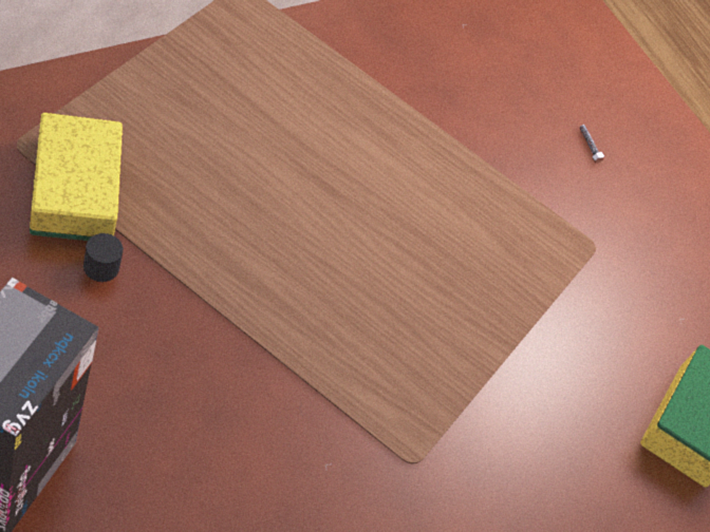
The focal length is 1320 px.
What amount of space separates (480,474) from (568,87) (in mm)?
459

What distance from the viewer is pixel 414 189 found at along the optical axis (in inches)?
46.68

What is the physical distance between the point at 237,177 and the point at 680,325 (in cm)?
41.5

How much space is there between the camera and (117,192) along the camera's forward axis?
105.5 cm

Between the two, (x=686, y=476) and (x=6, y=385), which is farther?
(x=686, y=476)

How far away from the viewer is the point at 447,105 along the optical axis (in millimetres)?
1260

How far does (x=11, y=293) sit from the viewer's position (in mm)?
829

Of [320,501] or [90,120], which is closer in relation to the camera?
[320,501]

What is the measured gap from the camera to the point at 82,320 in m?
0.832

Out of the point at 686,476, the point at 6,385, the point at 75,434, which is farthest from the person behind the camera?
the point at 686,476

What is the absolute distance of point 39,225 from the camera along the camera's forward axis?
3.412ft

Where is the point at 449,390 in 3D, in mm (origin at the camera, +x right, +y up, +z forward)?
(77, -101, 1072)

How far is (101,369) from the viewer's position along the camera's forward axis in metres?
1.001

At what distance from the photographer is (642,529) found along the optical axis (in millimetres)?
1047

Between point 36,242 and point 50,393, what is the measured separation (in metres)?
0.276

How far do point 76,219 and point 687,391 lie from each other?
51.5 centimetres

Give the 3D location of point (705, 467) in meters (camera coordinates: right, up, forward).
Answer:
(0.282, -0.162, 1.067)
